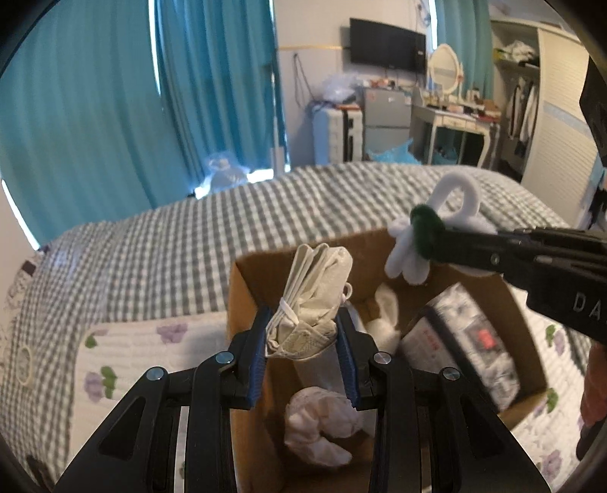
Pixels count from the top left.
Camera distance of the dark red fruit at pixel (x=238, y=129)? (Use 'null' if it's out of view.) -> null
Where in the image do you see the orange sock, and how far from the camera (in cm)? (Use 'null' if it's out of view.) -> null
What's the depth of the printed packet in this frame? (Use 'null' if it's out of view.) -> 13.4 centimetres
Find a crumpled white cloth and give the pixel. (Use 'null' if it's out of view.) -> (x=323, y=424)
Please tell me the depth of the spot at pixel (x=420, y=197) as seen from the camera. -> 37.0 centimetres
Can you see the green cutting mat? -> no
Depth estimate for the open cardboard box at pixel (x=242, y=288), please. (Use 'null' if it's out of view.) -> 17.8 centimetres
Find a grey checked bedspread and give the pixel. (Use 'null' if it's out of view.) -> (x=189, y=247)
